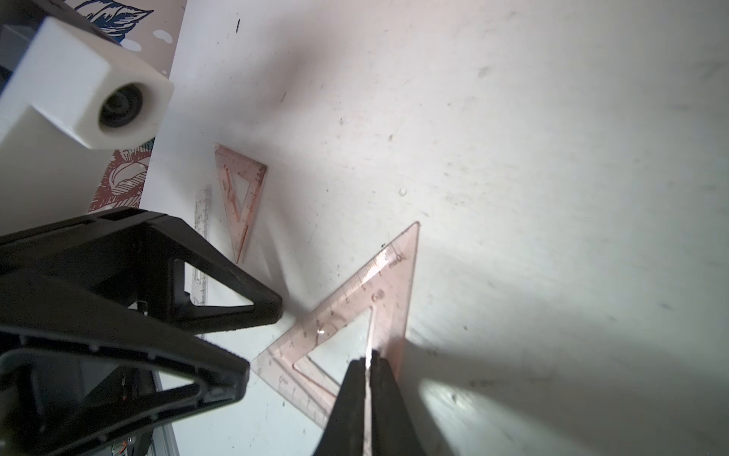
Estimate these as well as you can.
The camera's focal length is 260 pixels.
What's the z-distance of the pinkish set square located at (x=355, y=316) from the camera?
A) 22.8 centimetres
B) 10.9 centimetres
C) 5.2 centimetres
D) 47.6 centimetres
B
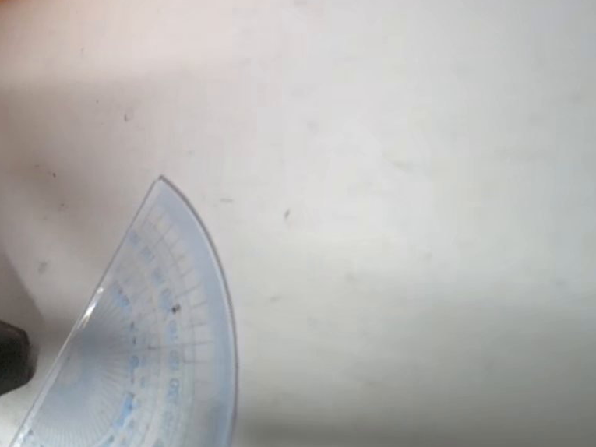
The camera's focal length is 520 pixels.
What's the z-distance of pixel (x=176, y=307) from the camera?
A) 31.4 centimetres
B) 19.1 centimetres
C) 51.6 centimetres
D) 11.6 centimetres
D
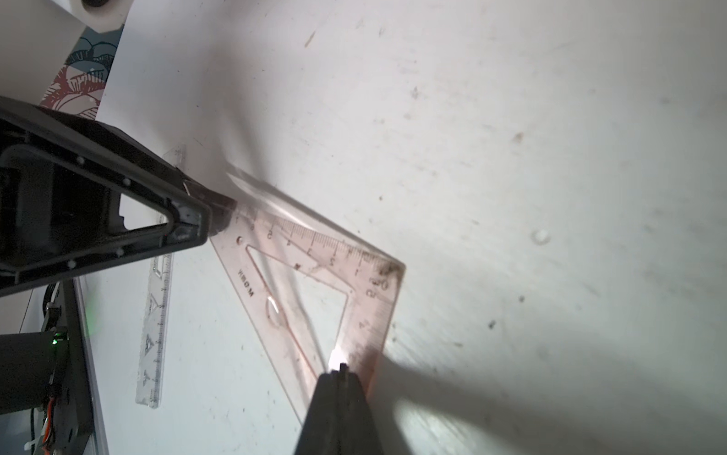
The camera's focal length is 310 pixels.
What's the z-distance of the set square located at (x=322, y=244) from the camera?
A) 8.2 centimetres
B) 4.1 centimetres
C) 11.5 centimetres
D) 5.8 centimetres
C
